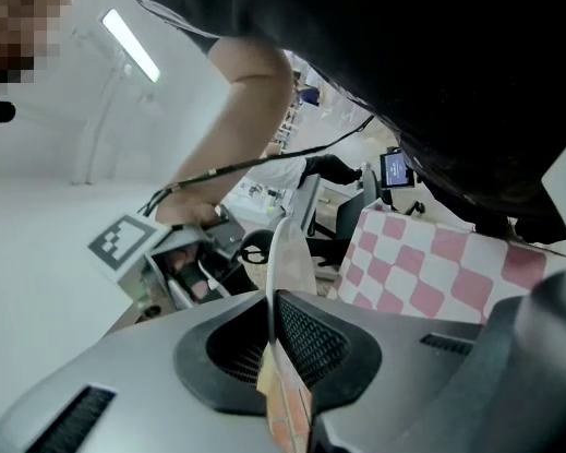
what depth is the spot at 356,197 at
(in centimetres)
110.7 centimetres
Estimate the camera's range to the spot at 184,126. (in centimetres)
237.3 centimetres
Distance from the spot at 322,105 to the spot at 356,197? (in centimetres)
211.1 centimetres
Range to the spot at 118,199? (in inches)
41.4 inches
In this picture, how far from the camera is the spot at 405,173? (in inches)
14.5 inches
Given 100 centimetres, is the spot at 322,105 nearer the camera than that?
no
